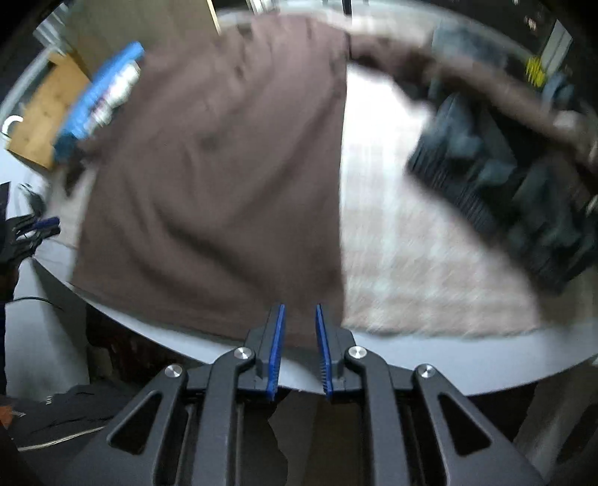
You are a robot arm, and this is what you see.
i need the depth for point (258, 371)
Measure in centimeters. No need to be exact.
7 cm
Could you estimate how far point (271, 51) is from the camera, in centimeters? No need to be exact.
30 cm
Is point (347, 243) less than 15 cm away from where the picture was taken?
no
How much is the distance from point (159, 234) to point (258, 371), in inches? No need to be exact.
9 in
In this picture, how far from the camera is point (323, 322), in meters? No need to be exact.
0.10 m
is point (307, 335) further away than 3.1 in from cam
yes
